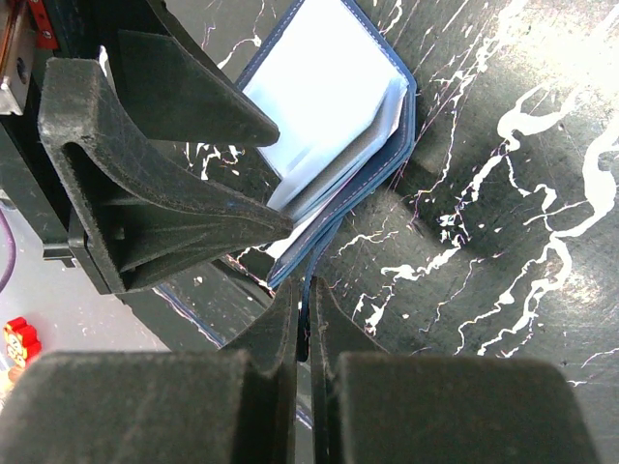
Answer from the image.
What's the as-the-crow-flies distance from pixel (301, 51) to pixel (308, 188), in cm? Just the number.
10.1
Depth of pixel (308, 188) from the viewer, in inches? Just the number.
6.7
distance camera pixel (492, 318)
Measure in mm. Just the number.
215
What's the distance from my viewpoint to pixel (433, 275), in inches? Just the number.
8.8
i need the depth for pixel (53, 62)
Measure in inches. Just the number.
3.2
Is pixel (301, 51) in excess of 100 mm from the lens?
yes
